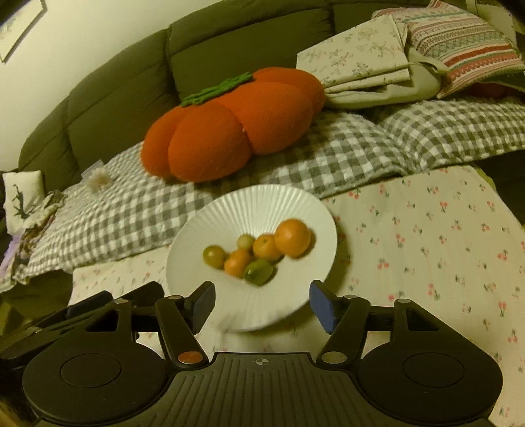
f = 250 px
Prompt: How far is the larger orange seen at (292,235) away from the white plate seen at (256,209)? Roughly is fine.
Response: Best guess: 10 cm.

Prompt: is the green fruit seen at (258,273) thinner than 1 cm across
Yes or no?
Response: no

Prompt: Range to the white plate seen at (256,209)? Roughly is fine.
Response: Maybe 34 cm.

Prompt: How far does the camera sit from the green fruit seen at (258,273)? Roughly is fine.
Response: Its depth is about 26 cm.

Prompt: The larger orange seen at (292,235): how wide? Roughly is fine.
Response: Around 4 cm, I'd say.

